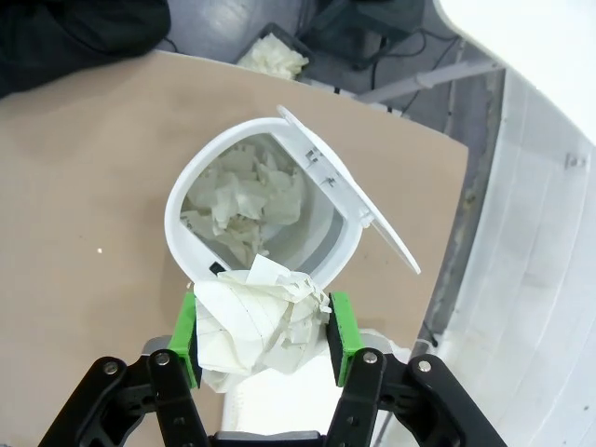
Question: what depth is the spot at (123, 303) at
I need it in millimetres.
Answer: 340

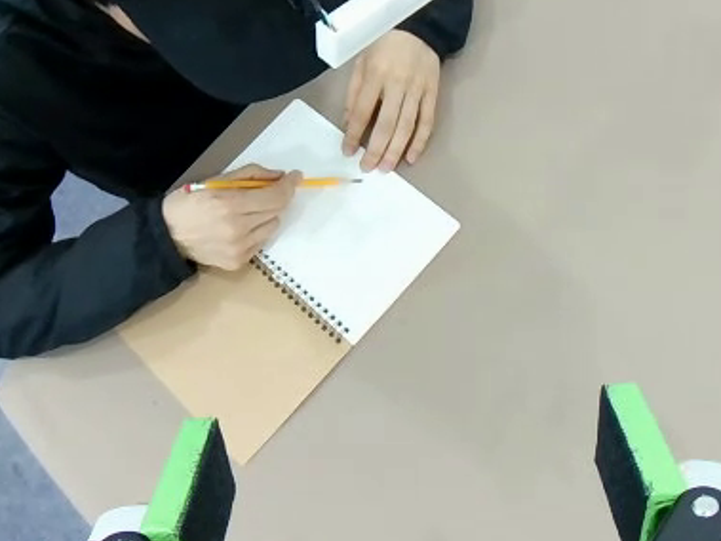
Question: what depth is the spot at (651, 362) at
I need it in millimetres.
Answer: 532

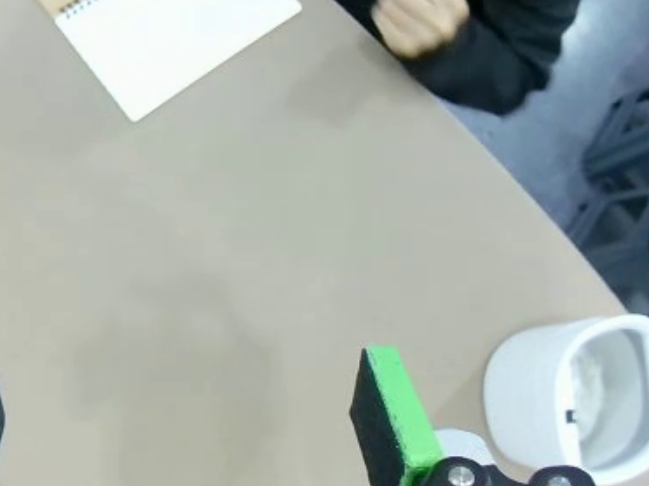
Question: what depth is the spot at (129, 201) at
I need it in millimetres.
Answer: 550

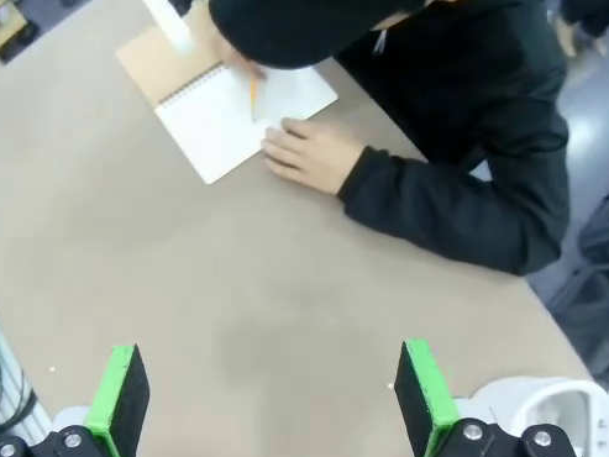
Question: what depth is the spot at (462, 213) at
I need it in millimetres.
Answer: 495

